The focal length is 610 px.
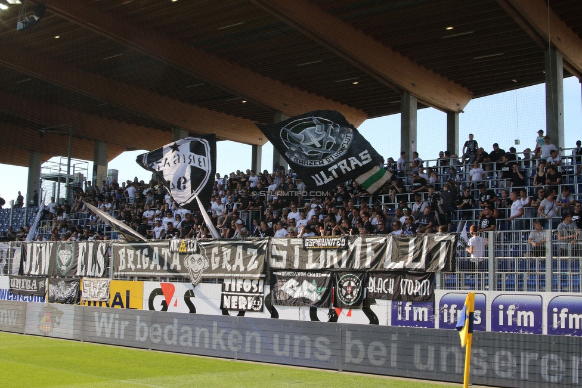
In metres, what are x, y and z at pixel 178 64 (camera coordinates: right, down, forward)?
(-4.18, -4.83, 22.80)

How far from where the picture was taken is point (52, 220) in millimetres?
26625

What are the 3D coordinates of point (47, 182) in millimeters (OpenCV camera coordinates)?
(-13991, -651, 35250)

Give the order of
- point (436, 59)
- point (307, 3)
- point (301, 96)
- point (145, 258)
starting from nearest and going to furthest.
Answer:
point (145, 258) < point (307, 3) < point (436, 59) < point (301, 96)

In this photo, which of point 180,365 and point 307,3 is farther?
point 307,3

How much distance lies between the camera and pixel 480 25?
2003 cm

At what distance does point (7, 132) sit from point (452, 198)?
28.6 metres

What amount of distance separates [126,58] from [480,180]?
48.2 feet

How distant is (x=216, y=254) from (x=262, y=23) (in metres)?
9.78

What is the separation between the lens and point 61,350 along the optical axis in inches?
507

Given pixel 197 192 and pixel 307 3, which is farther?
pixel 307 3

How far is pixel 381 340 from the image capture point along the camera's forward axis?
10258mm

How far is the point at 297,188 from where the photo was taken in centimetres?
1983

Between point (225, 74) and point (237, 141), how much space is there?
7.09 metres

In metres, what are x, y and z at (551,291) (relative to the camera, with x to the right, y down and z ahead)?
(4.29, 1.60, 10.12)

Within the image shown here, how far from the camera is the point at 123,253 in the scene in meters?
15.9

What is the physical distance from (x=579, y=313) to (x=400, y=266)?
124 inches

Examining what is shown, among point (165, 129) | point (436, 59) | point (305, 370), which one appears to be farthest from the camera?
point (165, 129)

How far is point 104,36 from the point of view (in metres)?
21.8

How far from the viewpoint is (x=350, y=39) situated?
68.0 feet

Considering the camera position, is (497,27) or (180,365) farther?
(497,27)

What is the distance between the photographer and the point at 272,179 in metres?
21.8

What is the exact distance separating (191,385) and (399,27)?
15.1m
